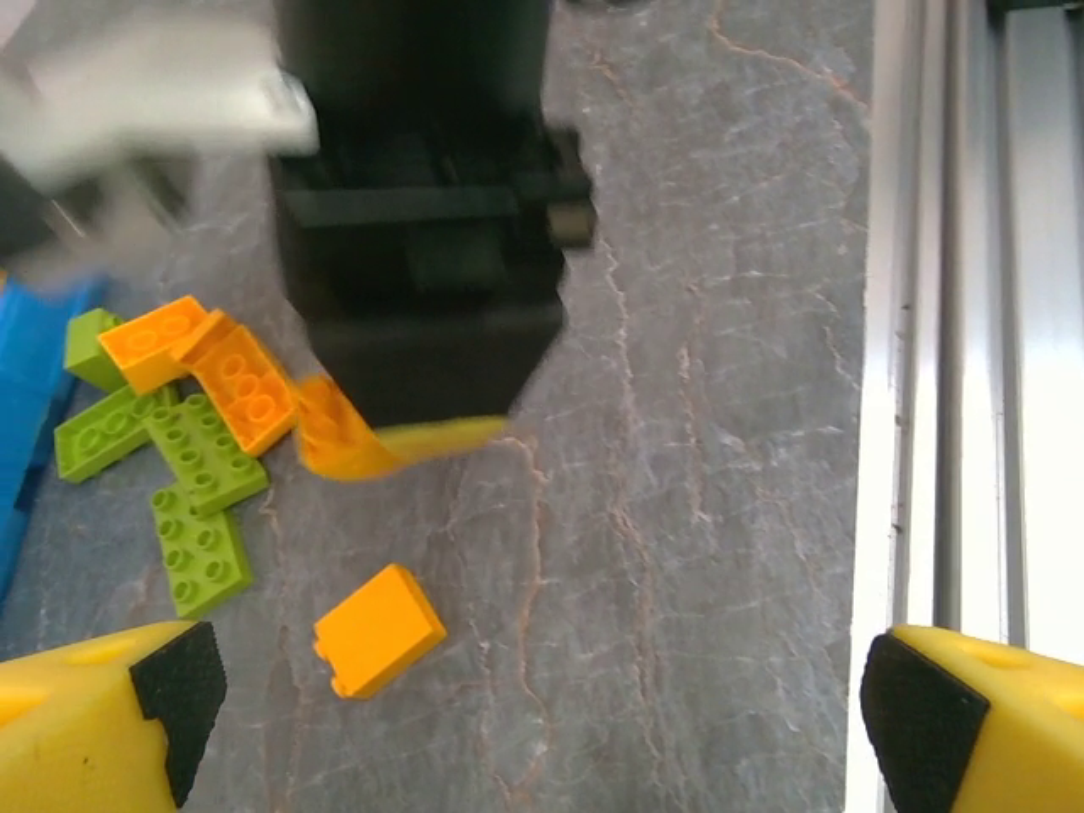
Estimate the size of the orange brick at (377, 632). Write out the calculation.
Real span: about 4.2 cm
Opposite edges: (332, 668), (424, 596)
Apparent span = sqrt((424 - 332)^2 + (668 - 596)^2) = 117 px
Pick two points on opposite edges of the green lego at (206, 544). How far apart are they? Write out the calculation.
Real span: about 3.3 cm
Opposite edges: (165, 557), (240, 535)
Apparent span = sqrt((240 - 165)^2 + (557 - 535)^2) = 78 px
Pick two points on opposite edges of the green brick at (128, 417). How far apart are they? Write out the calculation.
Real span: about 6.8 cm
Opposite edges: (58, 461), (175, 389)
Apparent span = sqrt((175 - 58)^2 + (461 - 389)^2) = 137 px
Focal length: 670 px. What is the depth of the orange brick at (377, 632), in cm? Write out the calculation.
Distance = focal length * real span / apparent span = 670 * 4.2 / 117 = 24.1 cm
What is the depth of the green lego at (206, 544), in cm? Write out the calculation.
Distance = focal length * real span / apparent span = 670 * 3.3 / 78 = 28.3 cm
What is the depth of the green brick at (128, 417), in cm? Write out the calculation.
Distance = focal length * real span / apparent span = 670 * 6.8 / 137 = 33.3 cm
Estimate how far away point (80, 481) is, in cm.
33.4
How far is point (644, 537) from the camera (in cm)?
24.8
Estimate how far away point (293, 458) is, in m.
0.306
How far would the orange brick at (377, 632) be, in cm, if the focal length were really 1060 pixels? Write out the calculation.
Distance = focal length * real span / apparent span = 1060 * 4.2 / 117 = 38.1 cm
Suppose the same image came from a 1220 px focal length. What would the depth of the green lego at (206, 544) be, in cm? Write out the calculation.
Distance = focal length * real span / apparent span = 1220 * 3.3 / 78 = 51.6 cm
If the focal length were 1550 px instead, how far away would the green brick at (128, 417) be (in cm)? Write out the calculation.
Distance = focal length * real span / apparent span = 1550 * 6.8 / 137 = 76.9 cm
